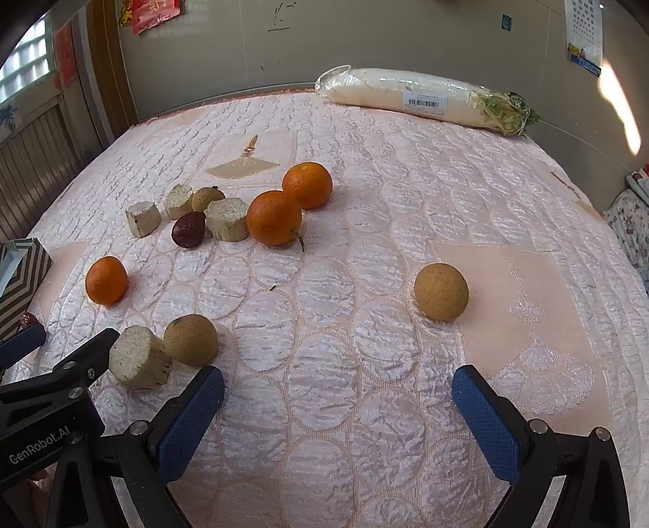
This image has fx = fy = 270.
Depth of the spot at pixel (505, 220) from the viewer? Use meters. Format: JSON

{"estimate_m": 0.176}

From the spot at pixel (505, 220), how far is the spot at pixel (363, 504)? Use meters. Format: JSON

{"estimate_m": 0.209}

Any idea how far the spot at pixel (282, 362) is from the spot at pixel (222, 249)? Use meters. Format: JSON

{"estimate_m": 0.088}

how far is the spot at pixel (255, 352) from the spot at pixel (415, 184) in real life
Use meters. Format: JSON

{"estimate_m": 0.175}

Is the spot at pixel (222, 249) or is the spot at pixel (363, 504) the farther one from the camera? Format: JSON

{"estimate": "spot at pixel (222, 249)"}

Does the spot at pixel (282, 362) fall at a range of less than 0.2 m from the camera? Format: JSON

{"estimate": true}

Please tell me the depth of the spot at pixel (415, 184) as seen from the camera. Use meters. Format: JSON

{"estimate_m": 0.207}

